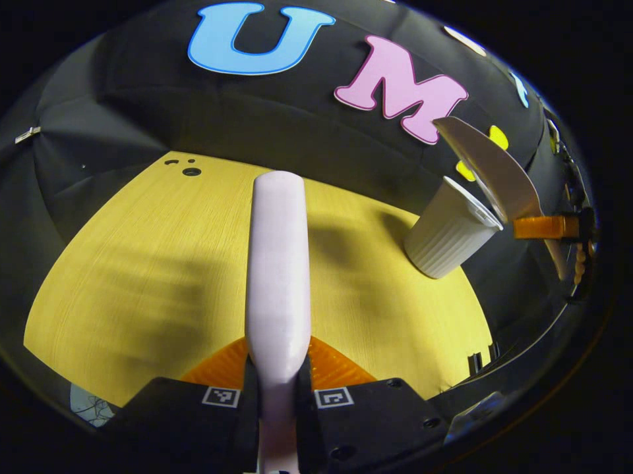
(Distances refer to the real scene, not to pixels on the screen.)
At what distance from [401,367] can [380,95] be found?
0.733m

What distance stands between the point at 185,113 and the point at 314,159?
43.7cm

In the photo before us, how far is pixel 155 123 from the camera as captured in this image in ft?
1.376

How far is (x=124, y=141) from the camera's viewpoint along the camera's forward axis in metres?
0.369

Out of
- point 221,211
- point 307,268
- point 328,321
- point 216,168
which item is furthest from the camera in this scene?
point 216,168

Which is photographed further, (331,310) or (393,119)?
(393,119)

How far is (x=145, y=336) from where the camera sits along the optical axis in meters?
0.180

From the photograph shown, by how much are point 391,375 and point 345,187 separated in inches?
25.18

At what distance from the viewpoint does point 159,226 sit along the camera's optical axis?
327 millimetres

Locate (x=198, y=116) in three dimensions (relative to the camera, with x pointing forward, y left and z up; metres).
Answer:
(0.452, 0.324, 0.412)

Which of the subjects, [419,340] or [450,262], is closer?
[419,340]

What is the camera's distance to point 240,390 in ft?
0.205

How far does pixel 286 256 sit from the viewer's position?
121mm

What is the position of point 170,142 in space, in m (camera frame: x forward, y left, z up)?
(0.503, 0.459, 0.365)

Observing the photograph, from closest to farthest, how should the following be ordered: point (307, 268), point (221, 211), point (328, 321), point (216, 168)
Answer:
point (307, 268), point (328, 321), point (221, 211), point (216, 168)

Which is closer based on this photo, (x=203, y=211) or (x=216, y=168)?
(x=203, y=211)

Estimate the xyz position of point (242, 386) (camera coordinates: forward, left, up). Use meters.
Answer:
(0.071, 0.030, -0.080)

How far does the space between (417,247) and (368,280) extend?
0.712 feet

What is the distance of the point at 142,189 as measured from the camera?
38.2cm

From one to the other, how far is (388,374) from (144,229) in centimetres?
54.4

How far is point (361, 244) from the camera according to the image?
52.0 centimetres

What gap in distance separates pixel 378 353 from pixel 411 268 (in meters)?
0.294

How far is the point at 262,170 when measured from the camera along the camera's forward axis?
648 mm
